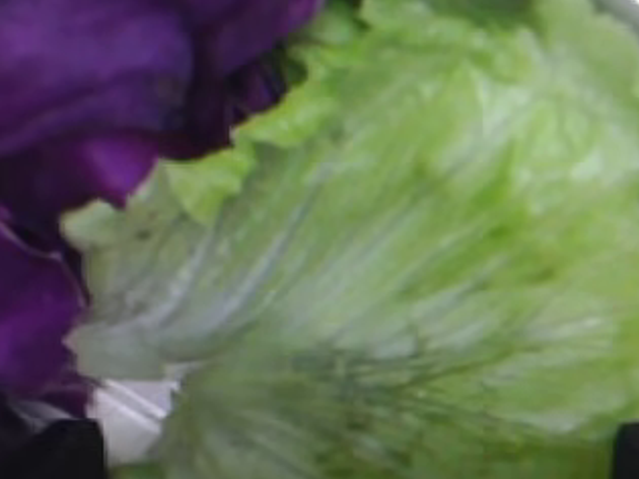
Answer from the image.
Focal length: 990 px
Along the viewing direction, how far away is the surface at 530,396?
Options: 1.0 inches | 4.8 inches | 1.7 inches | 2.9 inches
4.8 inches
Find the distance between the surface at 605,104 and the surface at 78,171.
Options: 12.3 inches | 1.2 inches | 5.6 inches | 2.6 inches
2.6 inches
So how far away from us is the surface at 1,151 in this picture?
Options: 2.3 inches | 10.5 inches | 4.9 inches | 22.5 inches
4.9 inches
